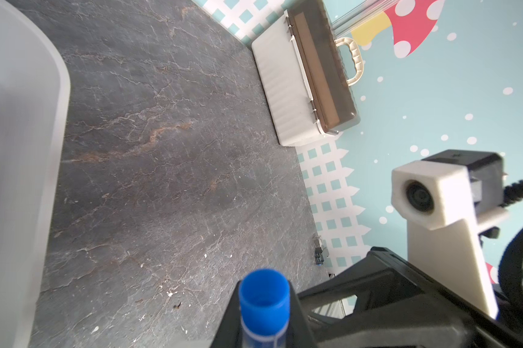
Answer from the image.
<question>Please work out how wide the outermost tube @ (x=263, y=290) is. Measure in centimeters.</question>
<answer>Probably around 1.6 centimeters.</answer>
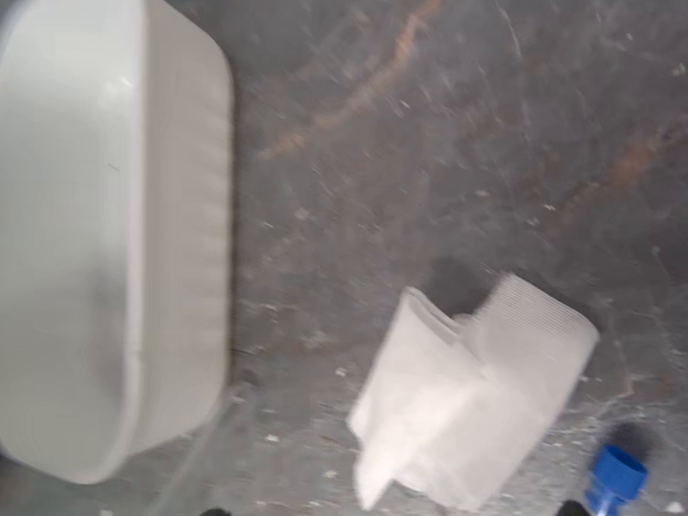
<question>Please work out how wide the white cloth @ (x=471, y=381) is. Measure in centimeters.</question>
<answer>Probably around 7.5 centimeters.</answer>
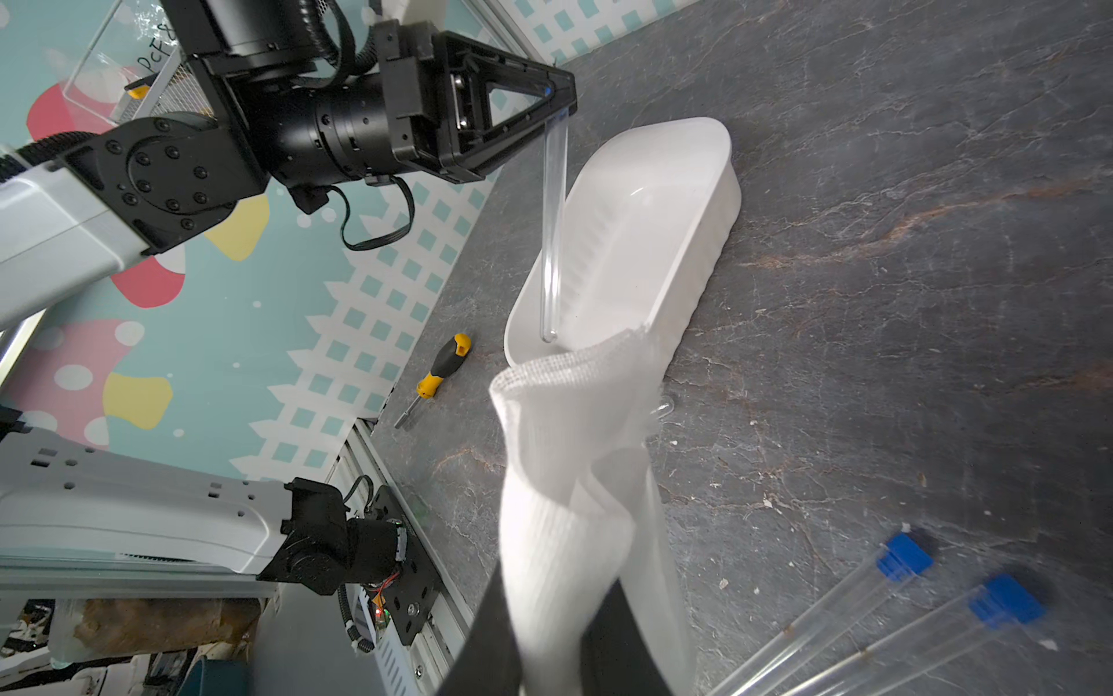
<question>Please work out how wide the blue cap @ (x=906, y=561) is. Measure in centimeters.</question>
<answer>Probably around 2.1 centimeters.</answer>
